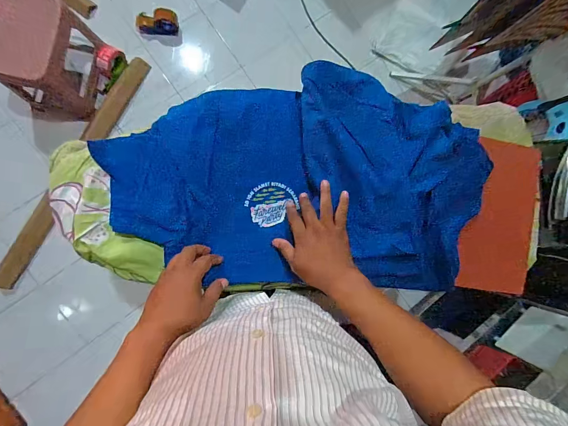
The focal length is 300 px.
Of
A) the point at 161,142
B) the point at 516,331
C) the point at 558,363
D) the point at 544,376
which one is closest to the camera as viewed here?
the point at 161,142

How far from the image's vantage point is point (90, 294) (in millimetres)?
1304

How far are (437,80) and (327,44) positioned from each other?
54.0cm

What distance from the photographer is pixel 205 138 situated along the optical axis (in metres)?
0.527

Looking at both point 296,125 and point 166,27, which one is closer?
point 296,125

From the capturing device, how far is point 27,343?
1143 millimetres

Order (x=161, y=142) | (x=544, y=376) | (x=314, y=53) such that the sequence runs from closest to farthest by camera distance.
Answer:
(x=161, y=142) < (x=544, y=376) < (x=314, y=53)

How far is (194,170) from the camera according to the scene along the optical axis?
0.527 m

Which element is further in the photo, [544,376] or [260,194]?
[544,376]

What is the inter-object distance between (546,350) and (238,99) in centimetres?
105.0

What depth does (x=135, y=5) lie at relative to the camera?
117.2cm

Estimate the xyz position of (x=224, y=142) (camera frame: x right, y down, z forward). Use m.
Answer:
(-0.106, -0.126, 0.534)

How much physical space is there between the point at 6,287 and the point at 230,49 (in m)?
1.266

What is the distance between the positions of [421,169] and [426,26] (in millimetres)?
1090

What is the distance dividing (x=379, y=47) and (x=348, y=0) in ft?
0.753

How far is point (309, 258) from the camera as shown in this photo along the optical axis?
0.484 m

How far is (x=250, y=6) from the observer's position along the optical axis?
49.61 inches

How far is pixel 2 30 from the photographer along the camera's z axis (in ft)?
2.923

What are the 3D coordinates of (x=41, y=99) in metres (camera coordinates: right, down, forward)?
(-0.902, -0.420, 1.106)

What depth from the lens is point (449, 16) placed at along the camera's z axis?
126.4cm

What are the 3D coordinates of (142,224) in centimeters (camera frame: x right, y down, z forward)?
(-24.2, 1.9, 51.1)

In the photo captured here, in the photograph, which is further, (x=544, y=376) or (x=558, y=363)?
(x=558, y=363)

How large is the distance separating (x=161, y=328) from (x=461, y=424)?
37.0 cm
